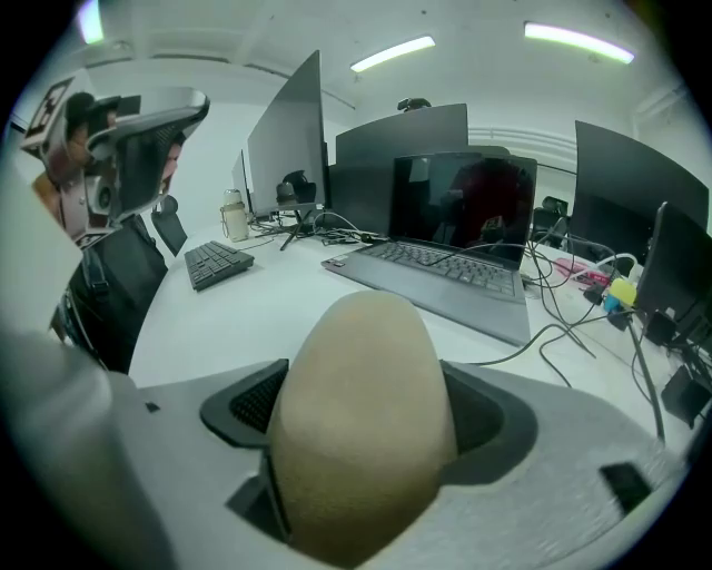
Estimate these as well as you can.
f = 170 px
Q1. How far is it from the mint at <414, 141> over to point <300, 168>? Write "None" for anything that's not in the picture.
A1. None

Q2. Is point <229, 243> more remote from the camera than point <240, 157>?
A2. no

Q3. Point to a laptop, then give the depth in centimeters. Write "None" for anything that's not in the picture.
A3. <451, 262>, 29 centimeters

